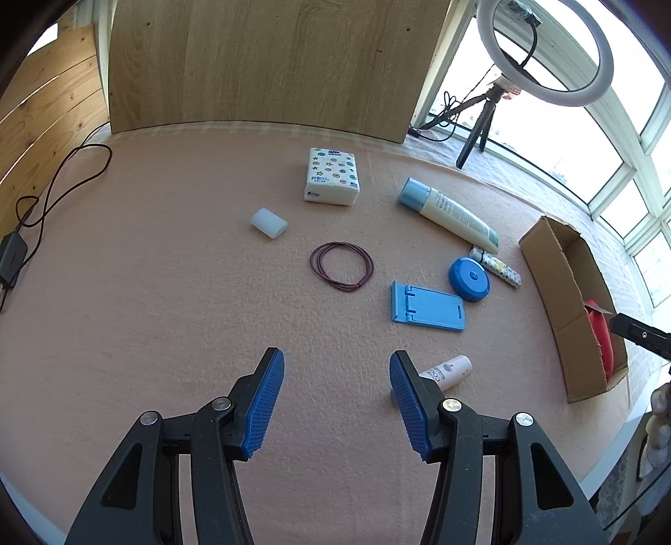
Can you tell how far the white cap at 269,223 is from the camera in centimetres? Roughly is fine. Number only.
22
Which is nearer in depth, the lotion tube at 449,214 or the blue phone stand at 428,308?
blue phone stand
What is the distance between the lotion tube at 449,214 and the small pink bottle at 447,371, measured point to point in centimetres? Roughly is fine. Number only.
18
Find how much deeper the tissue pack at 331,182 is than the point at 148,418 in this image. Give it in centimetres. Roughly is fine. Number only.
18
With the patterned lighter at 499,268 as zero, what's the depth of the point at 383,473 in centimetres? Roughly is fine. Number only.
-12
